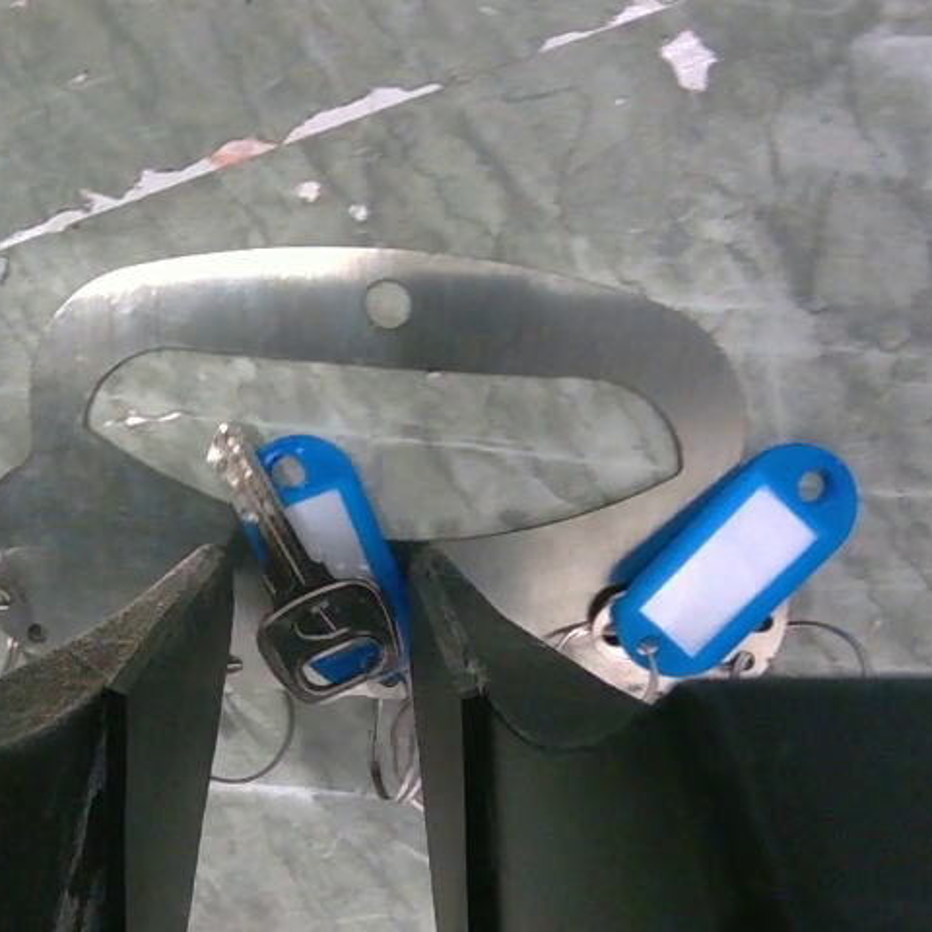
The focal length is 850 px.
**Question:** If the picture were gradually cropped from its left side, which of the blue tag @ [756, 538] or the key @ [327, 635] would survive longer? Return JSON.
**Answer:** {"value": "the blue tag"}

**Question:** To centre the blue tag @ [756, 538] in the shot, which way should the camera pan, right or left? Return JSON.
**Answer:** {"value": "right"}

